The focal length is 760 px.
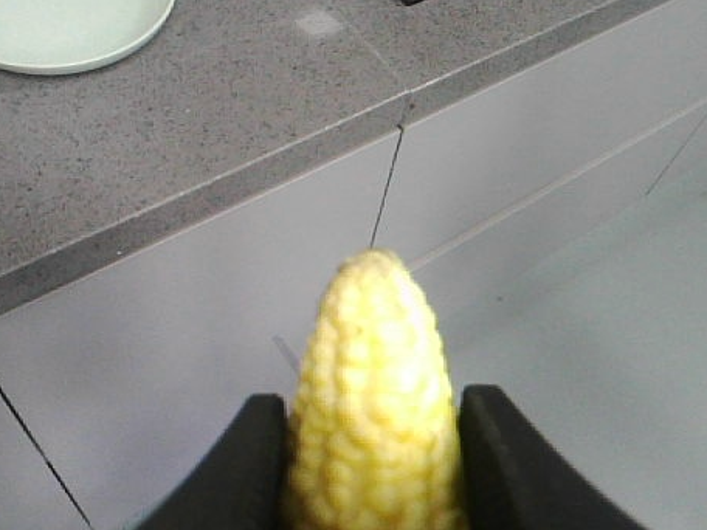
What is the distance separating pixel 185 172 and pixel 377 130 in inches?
7.21

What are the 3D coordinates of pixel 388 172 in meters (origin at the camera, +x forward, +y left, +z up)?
(0.762, -0.036, 0.093)

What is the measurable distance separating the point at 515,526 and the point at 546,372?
4.381 ft

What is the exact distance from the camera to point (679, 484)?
4.159ft

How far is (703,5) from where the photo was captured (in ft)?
2.81

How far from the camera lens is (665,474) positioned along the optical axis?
127.5 cm

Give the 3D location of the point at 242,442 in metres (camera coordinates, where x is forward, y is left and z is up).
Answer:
(0.099, 0.014, -0.023)

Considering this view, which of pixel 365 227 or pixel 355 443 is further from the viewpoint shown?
pixel 365 227

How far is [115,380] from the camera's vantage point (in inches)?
29.52

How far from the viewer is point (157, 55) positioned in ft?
2.07

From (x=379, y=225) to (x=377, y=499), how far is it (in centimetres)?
75.4

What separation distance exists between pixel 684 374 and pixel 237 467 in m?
1.45

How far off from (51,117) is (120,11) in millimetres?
121

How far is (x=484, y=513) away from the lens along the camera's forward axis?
96 mm

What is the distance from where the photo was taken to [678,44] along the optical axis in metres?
0.89

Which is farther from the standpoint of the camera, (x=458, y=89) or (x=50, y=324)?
(x=458, y=89)

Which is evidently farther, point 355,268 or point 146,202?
point 146,202

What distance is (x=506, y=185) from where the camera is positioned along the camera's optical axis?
3.280 ft

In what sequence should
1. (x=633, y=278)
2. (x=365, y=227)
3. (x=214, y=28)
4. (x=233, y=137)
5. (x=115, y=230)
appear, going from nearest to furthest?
(x=115, y=230) < (x=233, y=137) < (x=214, y=28) < (x=365, y=227) < (x=633, y=278)

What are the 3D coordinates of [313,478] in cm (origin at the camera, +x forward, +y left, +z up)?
(10.4, 0.5, -2.9)

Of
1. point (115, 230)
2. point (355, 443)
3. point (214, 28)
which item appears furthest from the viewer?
point (214, 28)

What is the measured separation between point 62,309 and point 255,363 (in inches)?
14.36

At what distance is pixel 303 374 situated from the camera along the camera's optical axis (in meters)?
0.12
